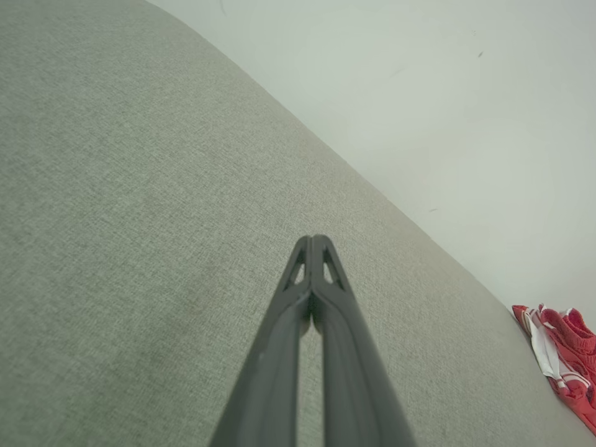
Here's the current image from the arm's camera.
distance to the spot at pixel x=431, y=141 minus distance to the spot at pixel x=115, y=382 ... 42.4 centimeters
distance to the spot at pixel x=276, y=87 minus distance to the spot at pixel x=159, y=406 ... 41.2 centimeters
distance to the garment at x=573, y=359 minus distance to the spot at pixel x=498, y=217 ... -18.4 centimeters
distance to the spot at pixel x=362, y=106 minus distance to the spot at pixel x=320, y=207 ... 26.0 centimeters
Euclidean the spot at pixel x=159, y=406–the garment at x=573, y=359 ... 55.7 centimeters
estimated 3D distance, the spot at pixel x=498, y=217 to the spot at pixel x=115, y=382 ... 68.5 centimeters
